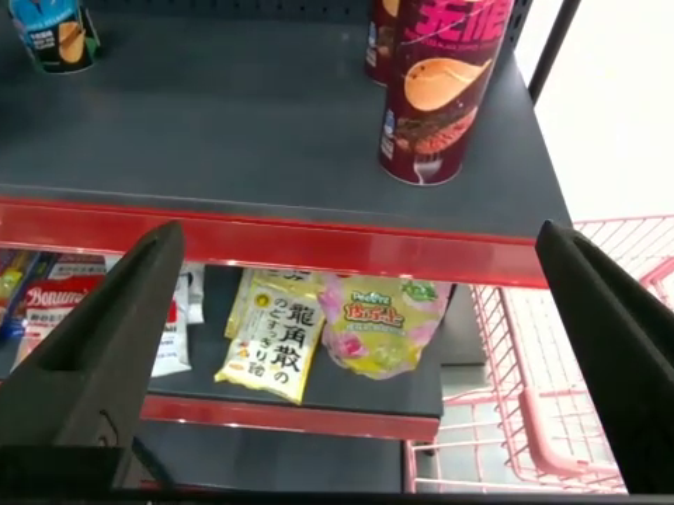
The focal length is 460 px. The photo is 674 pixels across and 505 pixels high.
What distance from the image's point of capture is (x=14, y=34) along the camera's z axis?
485mm

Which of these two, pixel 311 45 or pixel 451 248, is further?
pixel 311 45

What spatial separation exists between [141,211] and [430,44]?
0.738 ft

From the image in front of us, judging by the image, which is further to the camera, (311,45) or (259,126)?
(311,45)

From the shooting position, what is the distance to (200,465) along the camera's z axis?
0.98 meters

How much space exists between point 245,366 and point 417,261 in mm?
419

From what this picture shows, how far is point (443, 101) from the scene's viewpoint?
29.5 centimetres

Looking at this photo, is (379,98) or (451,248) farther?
(379,98)

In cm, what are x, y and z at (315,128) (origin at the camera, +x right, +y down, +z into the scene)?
(-2.0, -10.5, 39.4)

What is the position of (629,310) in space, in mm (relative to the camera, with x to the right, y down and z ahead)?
(62, 12, 100)

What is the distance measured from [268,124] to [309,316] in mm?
393

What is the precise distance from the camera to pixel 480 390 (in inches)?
46.26

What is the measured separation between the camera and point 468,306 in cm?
128.9

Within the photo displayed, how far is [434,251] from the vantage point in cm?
33.5

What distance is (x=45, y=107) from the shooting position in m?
0.40

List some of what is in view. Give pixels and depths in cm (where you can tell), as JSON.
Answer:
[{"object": "maroon can", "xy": [434, 97], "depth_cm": 29.3}, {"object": "pink wire cart", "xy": [552, 432]}]

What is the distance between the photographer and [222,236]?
13.13 inches
